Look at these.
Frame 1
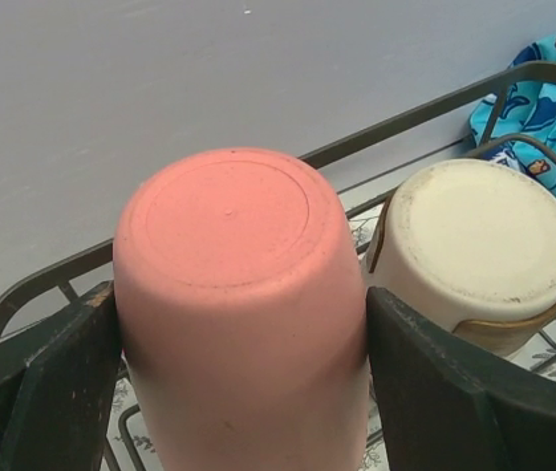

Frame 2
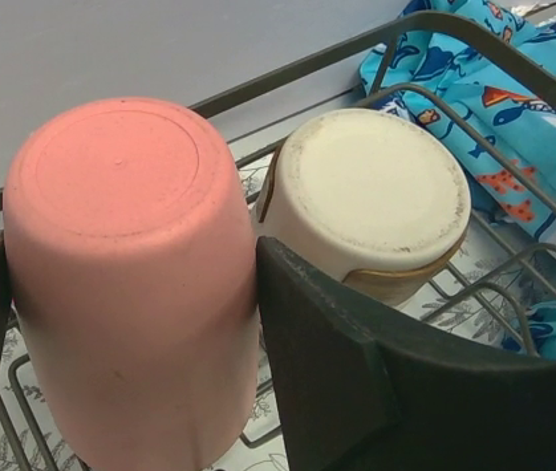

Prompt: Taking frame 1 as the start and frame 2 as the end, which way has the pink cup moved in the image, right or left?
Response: Left.

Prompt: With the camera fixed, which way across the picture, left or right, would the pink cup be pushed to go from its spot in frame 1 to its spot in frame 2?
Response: Left.

